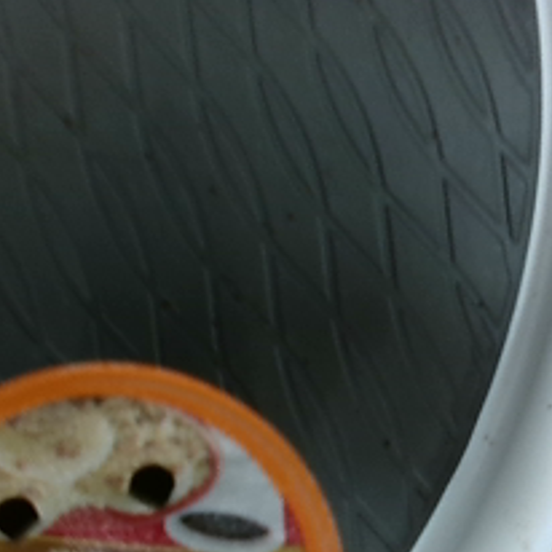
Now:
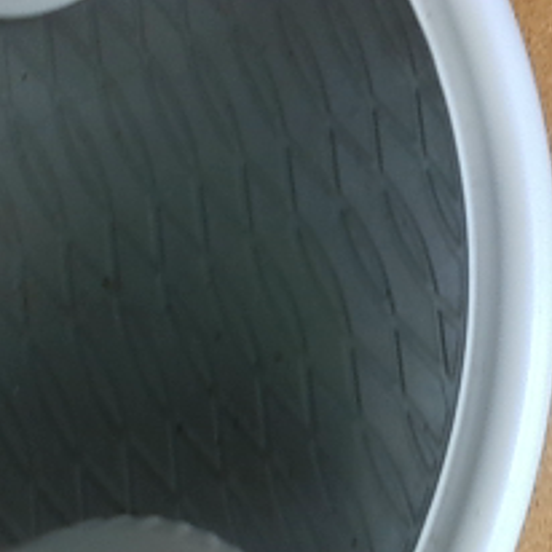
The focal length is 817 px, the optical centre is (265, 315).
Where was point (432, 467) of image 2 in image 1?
[489, 351]
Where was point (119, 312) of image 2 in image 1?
[85, 159]
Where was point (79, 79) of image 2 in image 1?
out of view
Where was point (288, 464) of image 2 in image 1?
[303, 351]
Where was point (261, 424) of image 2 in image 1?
[269, 301]
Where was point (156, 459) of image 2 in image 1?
[138, 345]
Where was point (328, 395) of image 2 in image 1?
[354, 263]
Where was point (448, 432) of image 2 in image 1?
[508, 309]
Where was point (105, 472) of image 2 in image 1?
[75, 361]
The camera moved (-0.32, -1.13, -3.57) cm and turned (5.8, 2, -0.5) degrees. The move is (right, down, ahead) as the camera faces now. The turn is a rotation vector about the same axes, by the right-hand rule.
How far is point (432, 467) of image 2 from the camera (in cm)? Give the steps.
Match in image 1: (489, 351)
Lens distortion: small
Without the rotation = (489, 351) rotated by (-5.8, -2, 0.5) degrees = (460, 436)
Parallax in y = 436 - 467 = -31 px
Pixels from centre = 436 - 315 = 121 px
Depth = (focal length * move down - pixels from centre * move ahead) / parallax = (817 * (-1.13) - 121 * (-3.57)) / (-31) = (-923.21 - (-431.97)) / (-31) = -491.24 / (-31) = 15.8 cm
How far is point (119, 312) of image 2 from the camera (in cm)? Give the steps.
Match in image 1: (85, 159)
Lens distortion: small
Without the rotation = (85, 159) rotated by (-5.8, -2, 0.5) degrees = (59, 241)
Parallax in y = 241 - 312 = -71 px
Pixels from centre = 241 - 315 = -74 px
Depth = (focal length * move down - pixels from centre * move ahead) / parallax = (817 * (-1.13) - (-74) * (-3.57)) / (-71) = (-923.21 - 264.18) / (-71) = -1187.39 / (-71) = 16.7 cm
